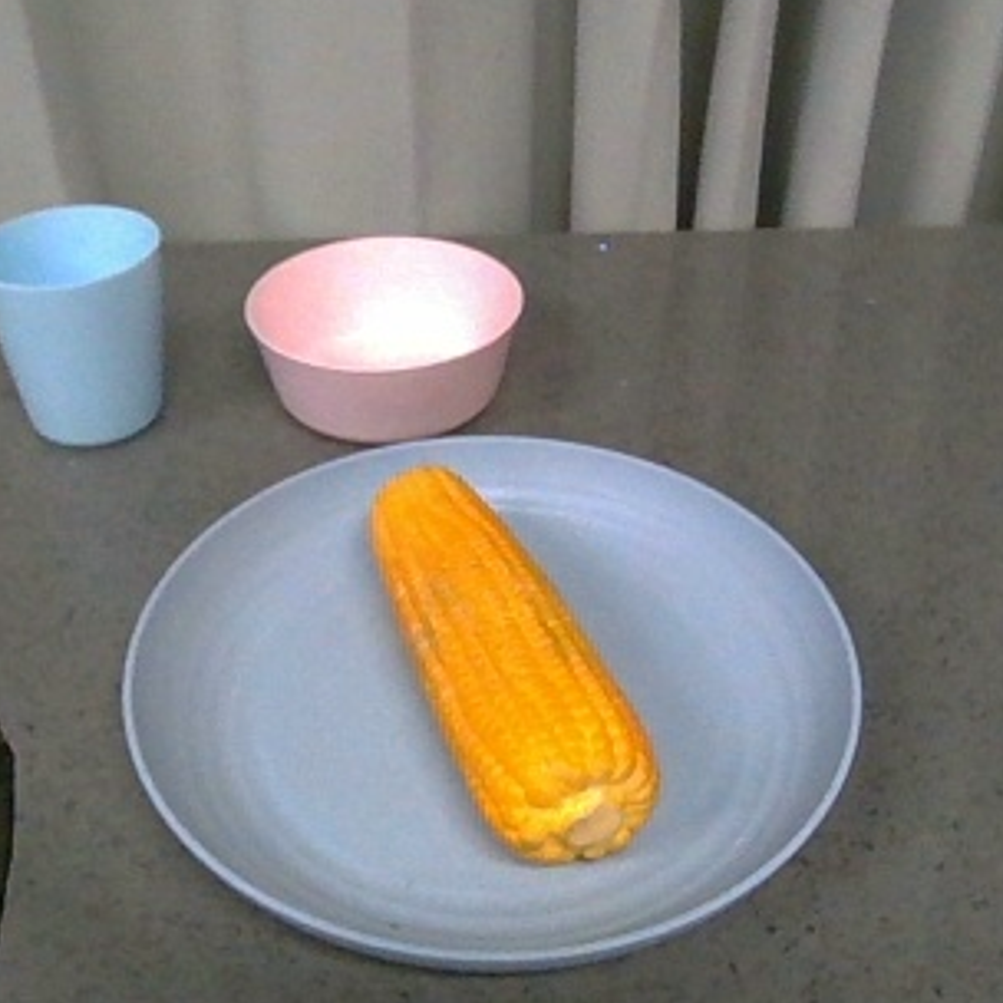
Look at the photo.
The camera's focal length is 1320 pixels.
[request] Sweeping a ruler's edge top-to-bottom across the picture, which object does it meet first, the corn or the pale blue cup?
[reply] The pale blue cup
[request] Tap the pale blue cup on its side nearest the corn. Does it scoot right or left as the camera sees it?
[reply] Left
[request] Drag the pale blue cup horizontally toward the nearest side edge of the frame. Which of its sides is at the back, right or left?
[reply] Right
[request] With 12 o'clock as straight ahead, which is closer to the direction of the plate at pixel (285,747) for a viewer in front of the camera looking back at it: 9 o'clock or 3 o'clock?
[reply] 3 o'clock
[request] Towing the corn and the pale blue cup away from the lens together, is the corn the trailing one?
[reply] Yes
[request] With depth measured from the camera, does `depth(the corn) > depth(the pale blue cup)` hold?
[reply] No
